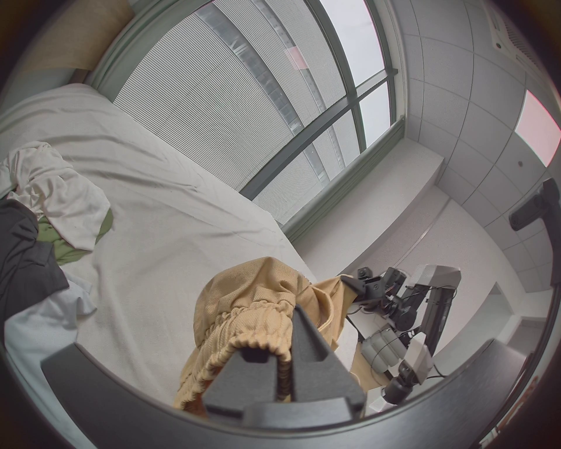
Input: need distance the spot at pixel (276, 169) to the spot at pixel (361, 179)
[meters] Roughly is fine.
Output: 1.43 meters
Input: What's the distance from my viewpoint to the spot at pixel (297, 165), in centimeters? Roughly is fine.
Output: 152 centimeters
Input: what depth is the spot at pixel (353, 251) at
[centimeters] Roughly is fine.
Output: 185 centimeters
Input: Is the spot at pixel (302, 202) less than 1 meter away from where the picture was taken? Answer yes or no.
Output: no
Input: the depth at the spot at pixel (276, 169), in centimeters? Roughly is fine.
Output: 140 centimeters
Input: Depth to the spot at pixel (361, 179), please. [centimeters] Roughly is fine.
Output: 205 centimeters
